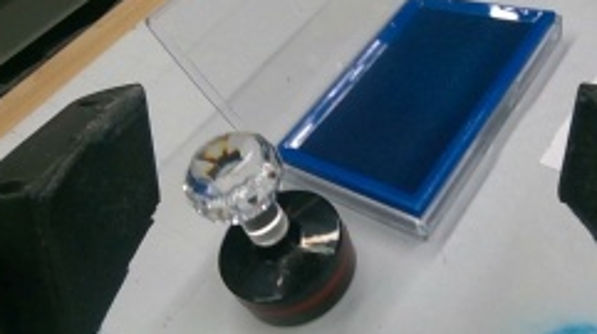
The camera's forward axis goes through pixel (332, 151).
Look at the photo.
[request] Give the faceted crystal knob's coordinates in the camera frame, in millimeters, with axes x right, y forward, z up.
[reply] (-32, 175, -6)
